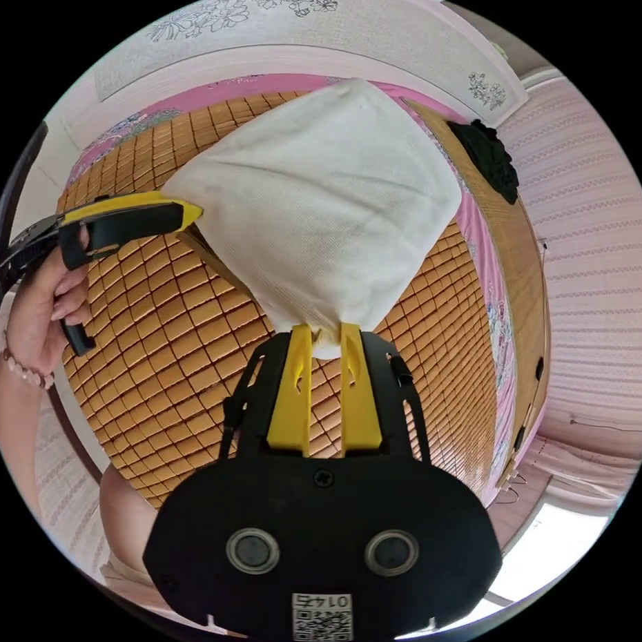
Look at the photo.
Check which of point (197, 241) and point (234, 380) is farther from the camera. point (234, 380)
Check which of point (313, 490) and point (243, 364) is farther from the camera. point (243, 364)
Compute the norm of the vector from point (234, 380) to point (243, 364). Answer in millimetres. 23
